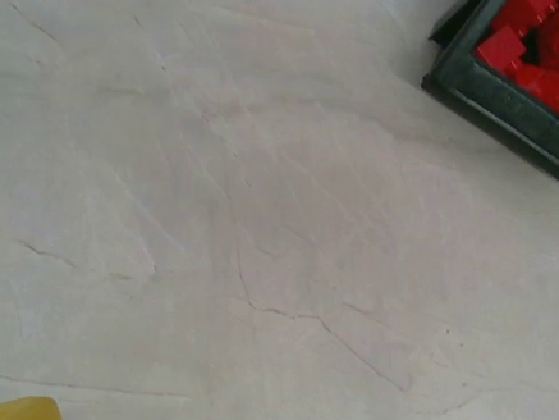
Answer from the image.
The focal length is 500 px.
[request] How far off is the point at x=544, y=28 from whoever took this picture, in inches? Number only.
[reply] 12.7
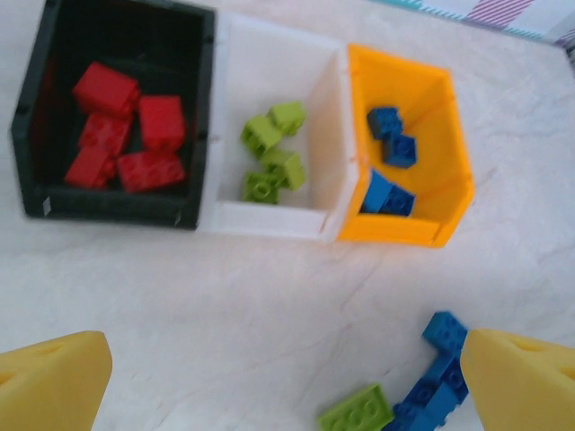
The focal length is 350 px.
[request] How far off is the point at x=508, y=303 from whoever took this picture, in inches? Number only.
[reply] 15.5
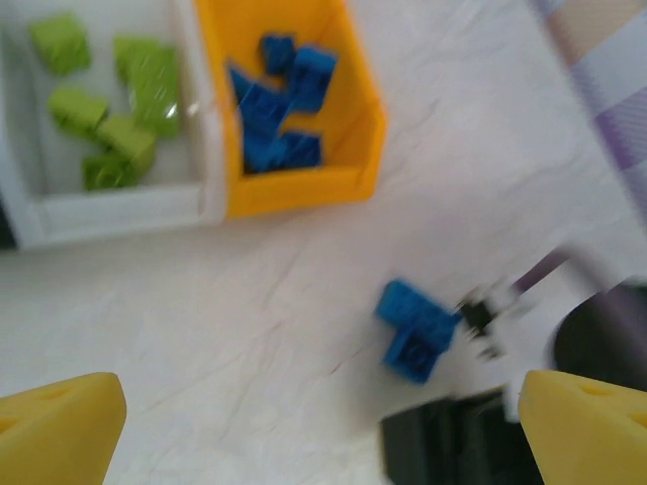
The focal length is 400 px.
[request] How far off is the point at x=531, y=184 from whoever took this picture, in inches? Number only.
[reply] 17.3
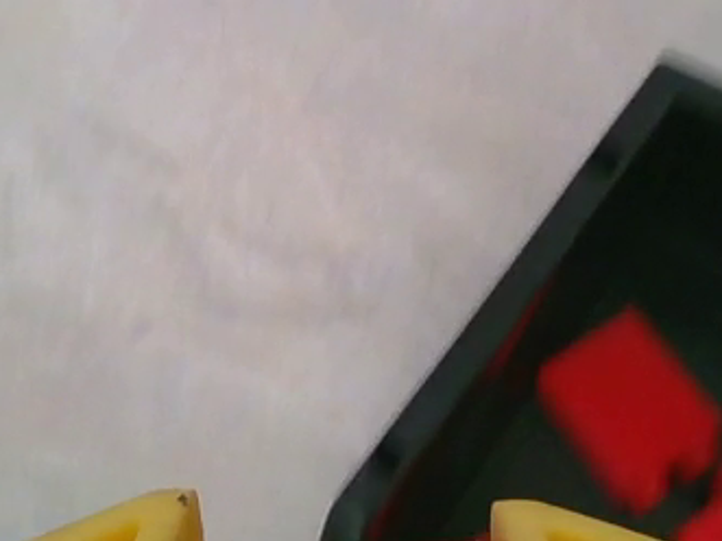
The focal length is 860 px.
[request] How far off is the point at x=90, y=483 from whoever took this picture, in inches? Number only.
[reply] 11.5
